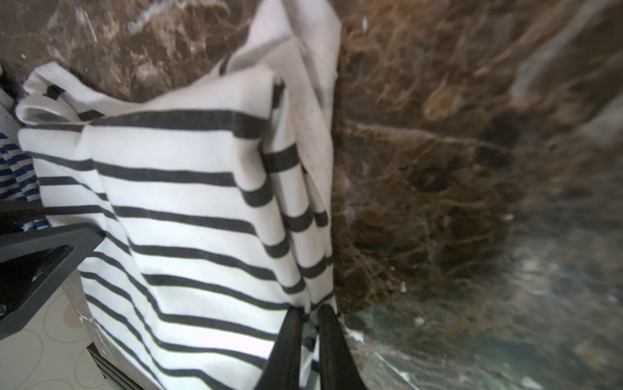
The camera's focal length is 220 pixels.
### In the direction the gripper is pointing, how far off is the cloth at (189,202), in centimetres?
1.0 cm

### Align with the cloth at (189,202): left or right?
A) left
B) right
A

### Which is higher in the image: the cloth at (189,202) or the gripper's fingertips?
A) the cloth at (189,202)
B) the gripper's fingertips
A

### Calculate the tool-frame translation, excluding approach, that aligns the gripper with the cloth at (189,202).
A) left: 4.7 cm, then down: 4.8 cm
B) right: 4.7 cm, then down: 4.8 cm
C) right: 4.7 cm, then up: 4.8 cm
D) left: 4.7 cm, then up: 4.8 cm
D

